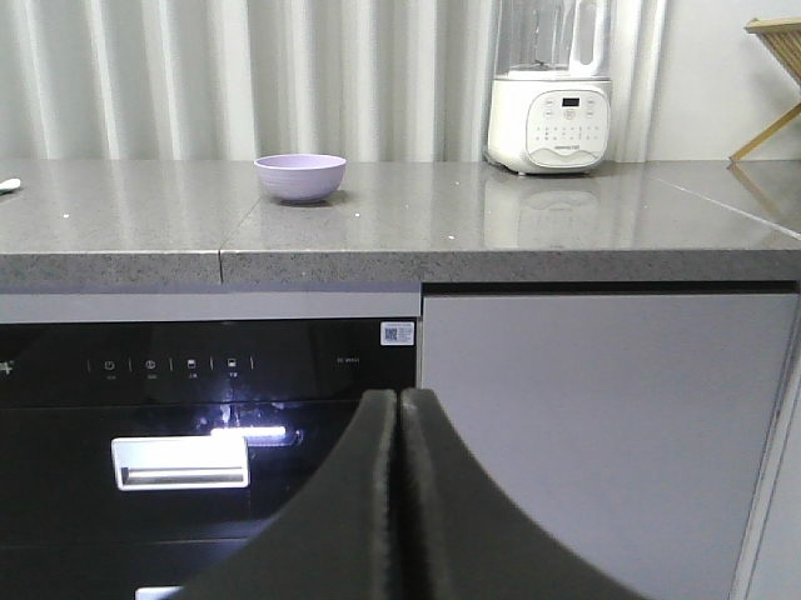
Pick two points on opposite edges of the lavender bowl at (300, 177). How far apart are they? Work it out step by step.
True span ≈ 11.6 cm
Opposite edges: (259, 177), (342, 177)
Span in pixels = 342 − 259 = 83 px
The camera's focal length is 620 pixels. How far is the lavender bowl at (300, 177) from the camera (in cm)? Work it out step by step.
Distance = focal length × true span / span in pixels = 620 × 11.6 / 83 = 86.7 cm
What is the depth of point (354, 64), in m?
1.245
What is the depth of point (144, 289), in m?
0.701
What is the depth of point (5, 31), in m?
1.213
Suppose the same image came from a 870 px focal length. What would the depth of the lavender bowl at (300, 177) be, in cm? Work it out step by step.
Distance = focal length × true span / span in pixels = 870 × 11.6 / 83 = 121.6 cm
